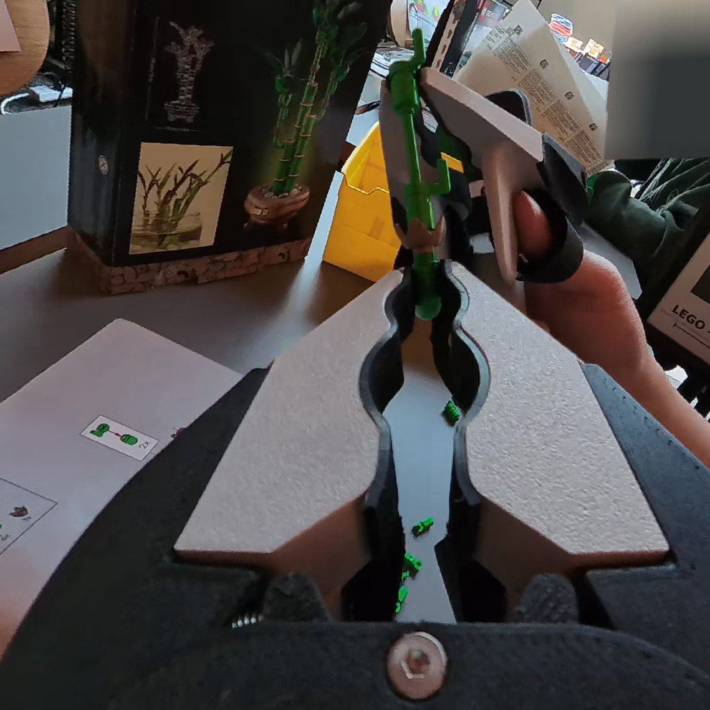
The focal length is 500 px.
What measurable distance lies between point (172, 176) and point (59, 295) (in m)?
0.11

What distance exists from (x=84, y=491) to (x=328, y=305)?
248 millimetres

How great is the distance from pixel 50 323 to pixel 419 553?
0.912ft

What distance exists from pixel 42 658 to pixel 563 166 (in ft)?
0.67

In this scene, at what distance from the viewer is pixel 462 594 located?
308 mm

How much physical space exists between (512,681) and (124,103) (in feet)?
1.12

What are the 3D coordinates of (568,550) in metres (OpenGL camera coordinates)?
(0.028, -0.025, -0.063)

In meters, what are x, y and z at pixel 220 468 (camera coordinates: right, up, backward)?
(-0.019, -0.017, -0.082)

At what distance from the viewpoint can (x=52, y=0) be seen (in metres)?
2.31

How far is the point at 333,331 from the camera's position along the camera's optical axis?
0.352ft

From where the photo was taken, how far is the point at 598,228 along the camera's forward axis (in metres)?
0.92

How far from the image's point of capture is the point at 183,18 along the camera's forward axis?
0.944 ft

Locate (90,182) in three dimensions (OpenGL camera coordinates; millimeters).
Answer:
(-170, 116, -356)

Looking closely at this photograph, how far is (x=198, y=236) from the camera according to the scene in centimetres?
40.3

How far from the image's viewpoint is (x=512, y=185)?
7.06 inches

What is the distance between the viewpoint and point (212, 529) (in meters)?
0.07

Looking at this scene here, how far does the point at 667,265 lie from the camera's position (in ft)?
1.94
